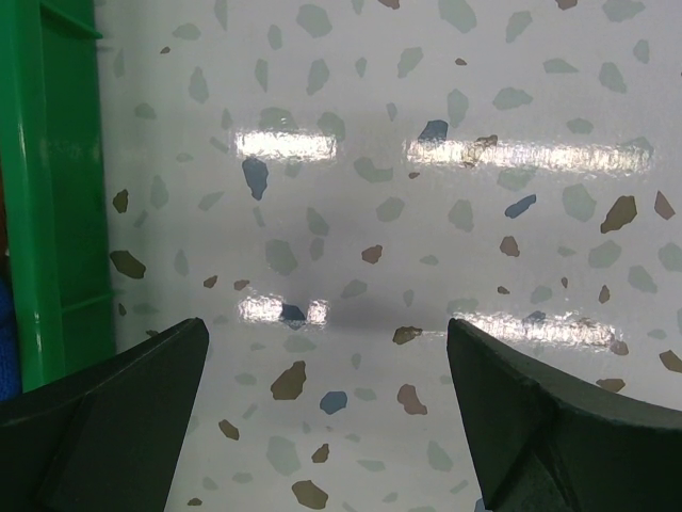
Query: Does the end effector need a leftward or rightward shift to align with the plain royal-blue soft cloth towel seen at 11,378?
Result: left
